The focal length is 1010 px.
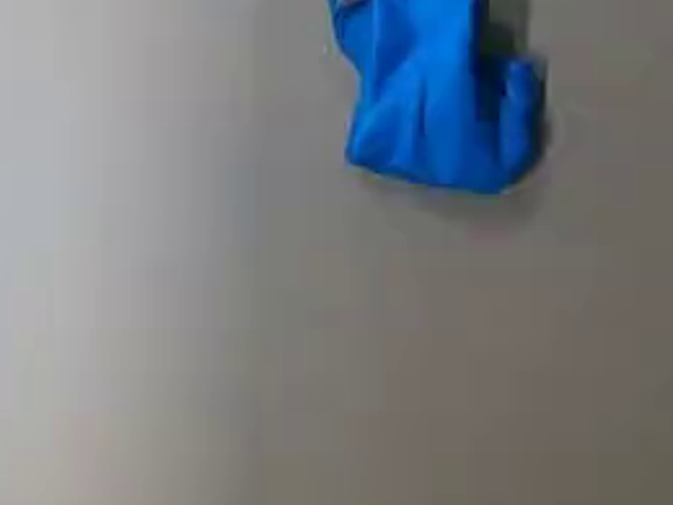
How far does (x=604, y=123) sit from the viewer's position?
0.63m

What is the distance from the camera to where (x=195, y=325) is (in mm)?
655

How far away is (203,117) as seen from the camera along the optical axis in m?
0.63

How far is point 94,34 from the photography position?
620 millimetres

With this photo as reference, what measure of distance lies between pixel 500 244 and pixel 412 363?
9.5 cm

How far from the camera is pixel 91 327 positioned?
65.6 cm

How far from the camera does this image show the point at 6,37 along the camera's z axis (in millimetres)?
621

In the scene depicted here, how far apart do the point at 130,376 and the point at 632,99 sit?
0.37 m

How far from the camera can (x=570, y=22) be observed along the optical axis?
2.025 feet

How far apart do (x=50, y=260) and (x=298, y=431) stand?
19.9cm

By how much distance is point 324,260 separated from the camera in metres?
0.65

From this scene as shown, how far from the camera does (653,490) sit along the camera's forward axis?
26.46 inches

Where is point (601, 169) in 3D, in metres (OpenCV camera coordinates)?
(0.163, -0.052, 0.633)

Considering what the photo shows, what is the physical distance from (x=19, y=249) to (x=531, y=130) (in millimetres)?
335

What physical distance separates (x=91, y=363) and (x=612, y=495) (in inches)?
13.85

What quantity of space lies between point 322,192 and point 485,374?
15.8cm

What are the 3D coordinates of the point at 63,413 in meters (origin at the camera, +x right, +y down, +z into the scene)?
(-0.184, 0.108, 0.668)

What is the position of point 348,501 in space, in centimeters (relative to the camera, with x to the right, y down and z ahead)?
(0.7, 16.5, 67.6)
